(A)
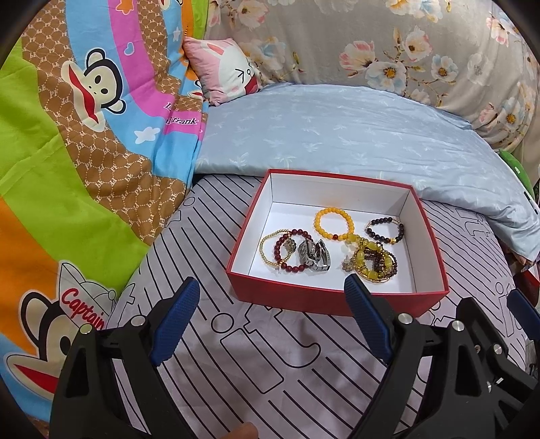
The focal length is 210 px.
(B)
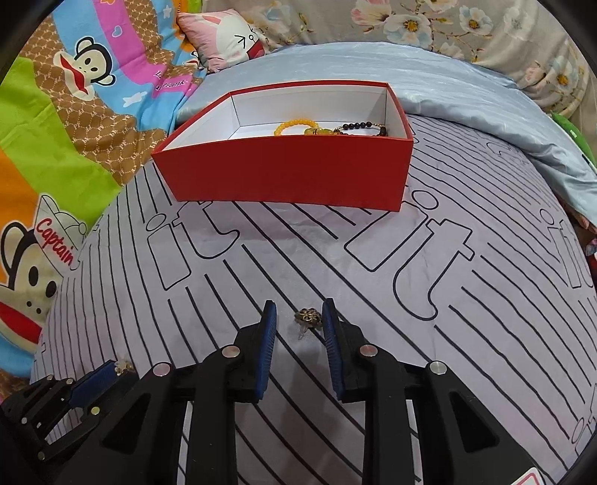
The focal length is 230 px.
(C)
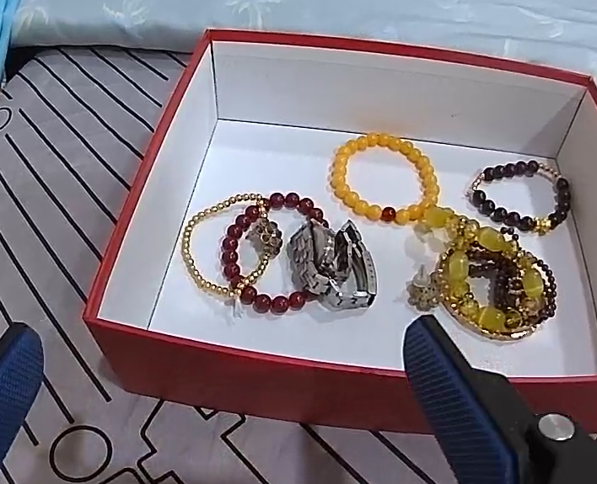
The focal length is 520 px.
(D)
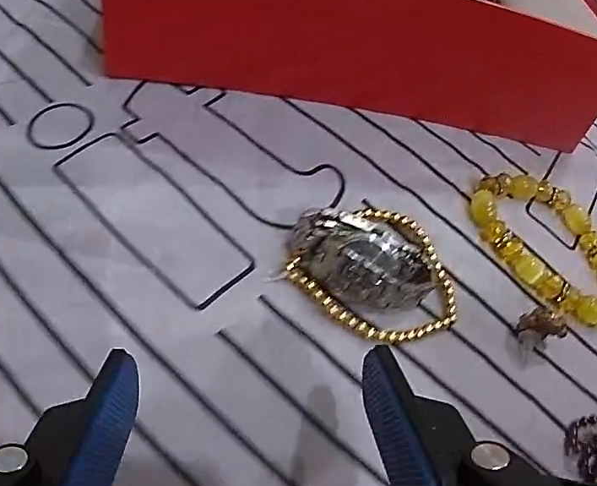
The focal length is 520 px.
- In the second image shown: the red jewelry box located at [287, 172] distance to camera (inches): 6.6
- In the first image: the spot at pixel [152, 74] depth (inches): 16.1
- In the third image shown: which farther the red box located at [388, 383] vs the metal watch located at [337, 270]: metal watch
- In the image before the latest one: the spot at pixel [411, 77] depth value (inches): 10.7
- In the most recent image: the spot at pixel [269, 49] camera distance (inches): 7.4
